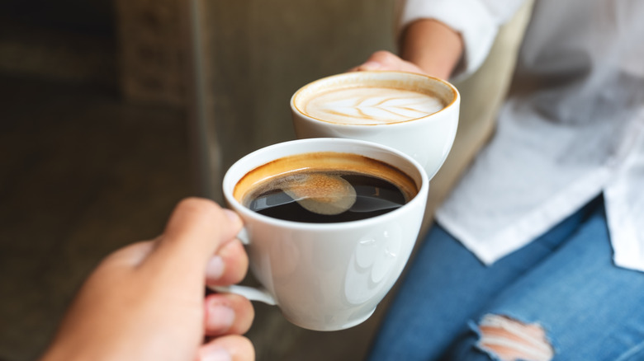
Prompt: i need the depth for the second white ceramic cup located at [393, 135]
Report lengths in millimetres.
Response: 454mm

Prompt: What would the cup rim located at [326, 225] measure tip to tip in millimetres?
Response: 96mm

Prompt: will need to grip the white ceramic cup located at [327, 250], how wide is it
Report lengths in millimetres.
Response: 92mm

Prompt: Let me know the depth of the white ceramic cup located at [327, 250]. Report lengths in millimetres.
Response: 380mm

